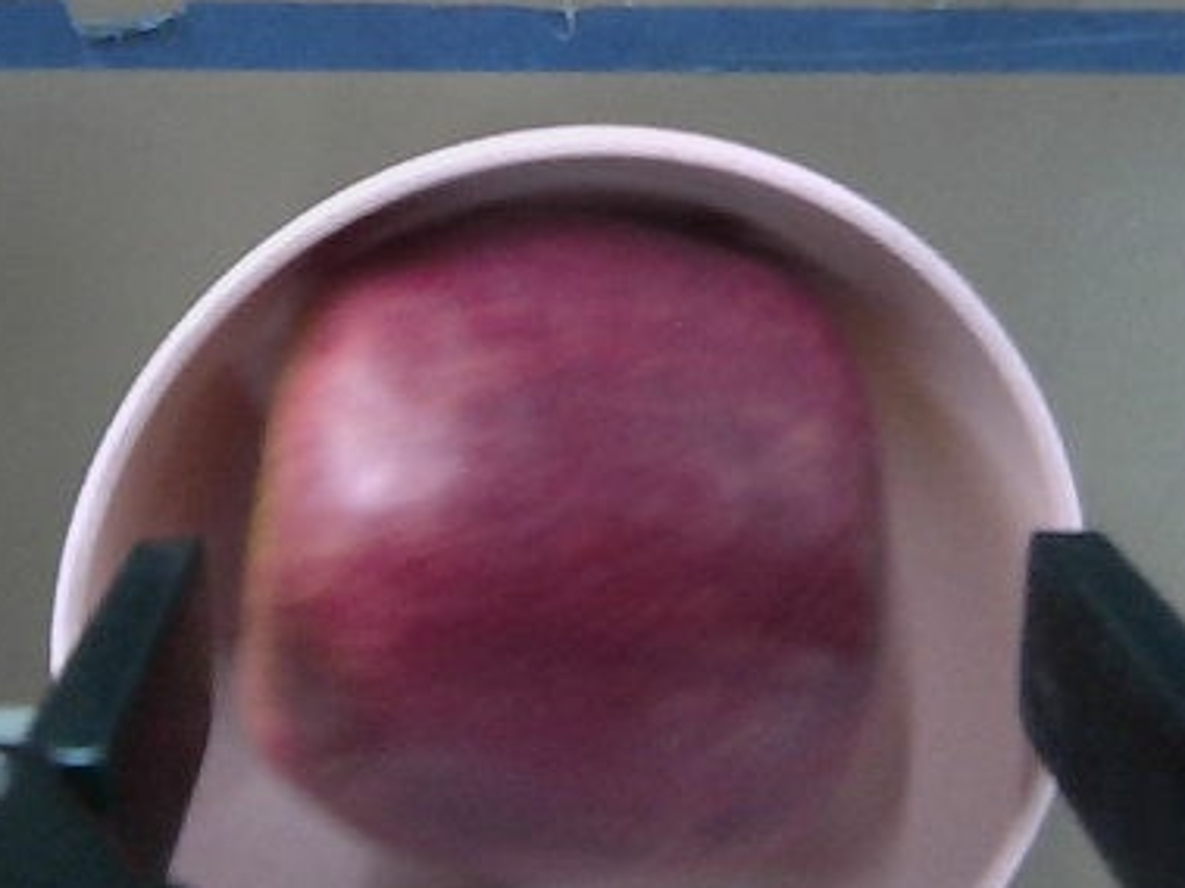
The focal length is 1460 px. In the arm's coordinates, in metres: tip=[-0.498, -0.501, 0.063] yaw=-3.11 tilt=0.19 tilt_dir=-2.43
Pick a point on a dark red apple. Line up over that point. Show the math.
Dark red apple: pixel (558, 533)
Going straight down, the gripper lands at: (612, 596)
Offset right in the image: about -0.007 m
Offset up in the image: about 0.008 m
Image right, in the arm's axes = (cos(yaw), sin(yaw)) = (cos(-3.11), sin(-3.11)) = (-1.000, -0.032)
Image up, in the arm's axes = (-sin(yaw), cos(yaw)) = (0.032, -1.000)
Move = offset right * image right + offset up * image up = -0.007 * (-1.000, -0.032) + 0.008 * (0.032, -1.000) = (0.007, -0.008) m
New position = tip + move = (-0.498, -0.501) + (0.007, -0.008) = (-0.491, -0.509) m
Length of the move = sqrt(0.007^2 + (-0.008)^2) = 0.011 m
Lined up already (within 0.02 m)? 0.011 < 0.02, so yes
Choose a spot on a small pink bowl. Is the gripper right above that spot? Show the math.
Small pink bowl: pixel (142, 467)
Going straight down, the gripper lands at: (612, 596)
Offset right in the image: about -0.052 m
Offset up in the image: about 0.014 m
Image right, in the arm's axes = (cos(yaw), sin(yaw)) = (cos(-3.11), sin(-3.11)) = (-1.000, -0.032)
Image up, in the arm's axes = (-sin(yaw), cos(yaw)) = (0.032, -1.000)
Move = offset right * image right + offset up * image up = -0.052 * (-1.000, -0.032) + 0.014 * (0.032, -1.000) = (0.052, -0.012) m
New position = tip + move = (-0.498, -0.501) + (0.052, -0.012) = (-0.446, -0.513) m
Length of the move = sqrt(0.052^2 + (-0.012)^2) = 0.053 m
Lined up (within 0.02 m)? 0.053 >= 0.02, so no
